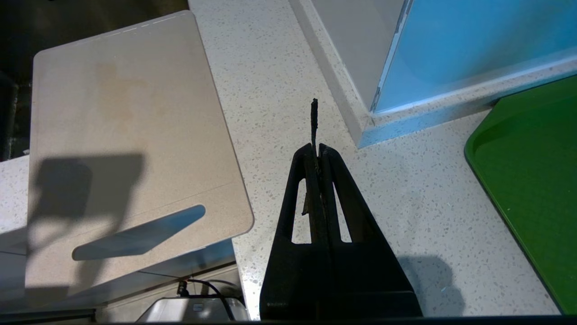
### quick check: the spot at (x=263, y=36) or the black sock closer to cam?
Can't see any black sock

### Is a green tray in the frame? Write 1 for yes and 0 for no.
1

